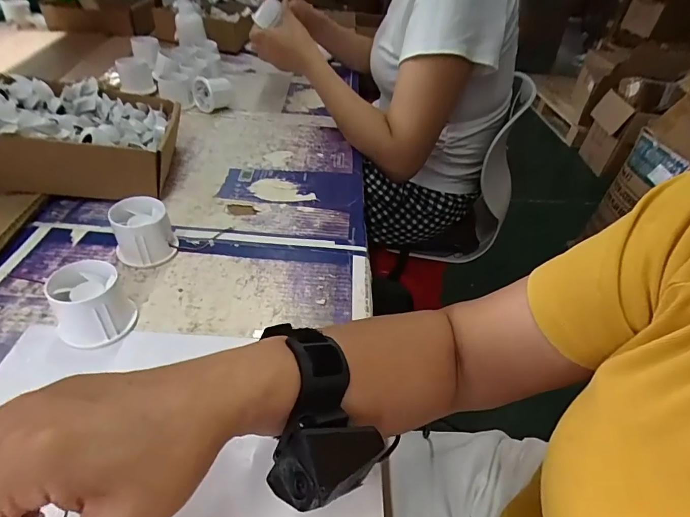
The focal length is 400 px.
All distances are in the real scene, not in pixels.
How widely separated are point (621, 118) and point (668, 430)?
8.017 feet

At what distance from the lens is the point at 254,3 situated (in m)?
1.093

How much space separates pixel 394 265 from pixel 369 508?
0.678 m

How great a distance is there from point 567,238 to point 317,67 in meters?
1.437

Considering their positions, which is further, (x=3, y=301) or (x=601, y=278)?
(x=3, y=301)

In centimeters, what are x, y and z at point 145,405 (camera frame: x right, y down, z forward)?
(-8.2, 6.1, 16.5)

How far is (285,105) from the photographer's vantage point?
0.771 meters

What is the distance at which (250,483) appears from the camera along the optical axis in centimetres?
25.5

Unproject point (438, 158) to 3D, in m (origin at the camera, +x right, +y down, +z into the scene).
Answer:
(0.170, -0.182, 0.731)

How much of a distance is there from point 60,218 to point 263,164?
26.0cm

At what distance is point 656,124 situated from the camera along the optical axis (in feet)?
4.437

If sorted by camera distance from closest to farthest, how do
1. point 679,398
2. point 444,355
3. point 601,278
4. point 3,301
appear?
point 679,398
point 601,278
point 444,355
point 3,301

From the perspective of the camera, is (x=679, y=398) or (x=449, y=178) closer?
(x=679, y=398)

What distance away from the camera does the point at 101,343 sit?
1.069ft

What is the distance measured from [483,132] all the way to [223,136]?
17.85 inches

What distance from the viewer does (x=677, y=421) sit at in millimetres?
183

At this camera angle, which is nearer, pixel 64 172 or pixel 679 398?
pixel 679 398

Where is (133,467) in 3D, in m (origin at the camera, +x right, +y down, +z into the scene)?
(-0.081, 0.080, 0.153)

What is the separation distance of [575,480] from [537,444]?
0.270 m

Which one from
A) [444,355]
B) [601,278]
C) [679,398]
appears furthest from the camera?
[444,355]

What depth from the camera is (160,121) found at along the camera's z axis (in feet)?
1.764

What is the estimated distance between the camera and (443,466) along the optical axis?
0.410 meters

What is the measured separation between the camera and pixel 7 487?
0.138 meters
